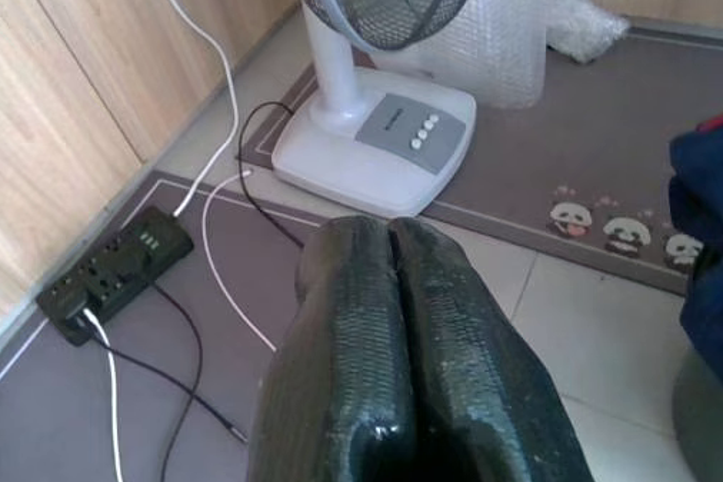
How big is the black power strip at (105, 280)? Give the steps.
Real size ≈ 19.5 cm
Endpoints: (55, 324), (175, 220)
Size in pixels = √((175 − 55)² + (324 − 220)²) = 159 px
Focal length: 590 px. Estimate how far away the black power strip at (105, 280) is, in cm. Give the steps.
Depth = focal length × real size / size in pixels = 590 × 19.5 / 159 = 72.4 cm
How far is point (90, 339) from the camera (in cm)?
72.6
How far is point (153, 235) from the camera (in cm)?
78.6
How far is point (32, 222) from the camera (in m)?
0.738
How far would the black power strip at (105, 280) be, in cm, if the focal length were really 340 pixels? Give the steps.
Depth = focal length × real size / size in pixels = 340 × 19.5 / 159 = 41.7 cm
